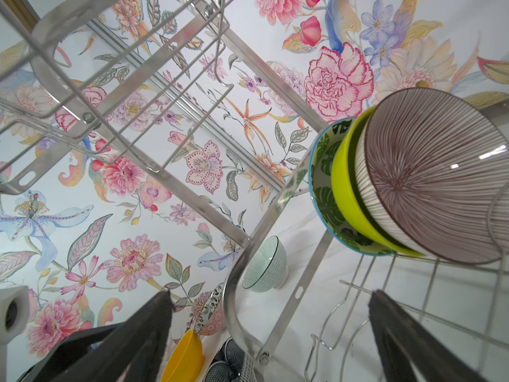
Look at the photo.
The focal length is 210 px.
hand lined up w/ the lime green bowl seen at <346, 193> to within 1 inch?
no
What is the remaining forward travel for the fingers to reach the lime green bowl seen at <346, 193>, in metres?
0.071 metres
